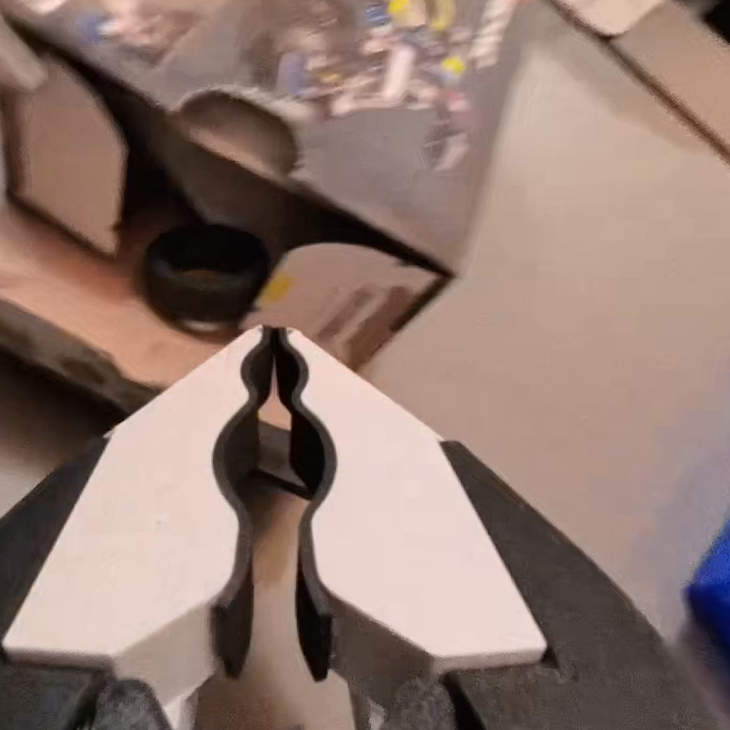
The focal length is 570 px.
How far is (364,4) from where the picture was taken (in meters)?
0.201

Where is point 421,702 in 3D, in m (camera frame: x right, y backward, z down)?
(0.005, -0.059, 0.035)

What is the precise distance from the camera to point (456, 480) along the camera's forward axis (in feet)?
0.296

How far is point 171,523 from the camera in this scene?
75 millimetres

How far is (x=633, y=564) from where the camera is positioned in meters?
0.241

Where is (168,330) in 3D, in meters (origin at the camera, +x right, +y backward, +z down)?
(-0.065, -0.177, -0.011)

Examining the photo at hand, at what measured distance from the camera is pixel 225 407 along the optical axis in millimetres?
100

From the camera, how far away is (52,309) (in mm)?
155

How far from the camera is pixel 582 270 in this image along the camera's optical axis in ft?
1.047

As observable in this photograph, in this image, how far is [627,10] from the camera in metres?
0.504

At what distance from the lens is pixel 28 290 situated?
0.505 feet
